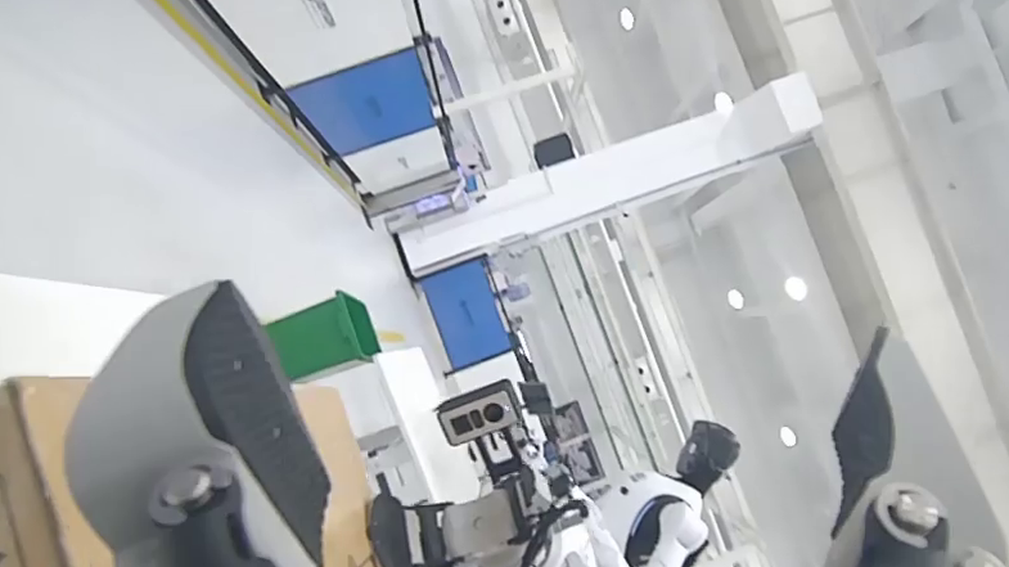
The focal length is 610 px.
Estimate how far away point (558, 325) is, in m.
7.54
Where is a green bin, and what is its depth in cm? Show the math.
Location: (333, 334)
Opposite edges: (311, 308), (338, 369)
Span in the image = √((338 − 311)² + (369 − 308)²) = 67 px
Real span ≈ 23.0 cm
Depth = focal length × real span ÷ span in the image = 610 × 23.0 ÷ 67 = 209.4 cm
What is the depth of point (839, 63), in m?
5.05
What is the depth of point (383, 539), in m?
0.42
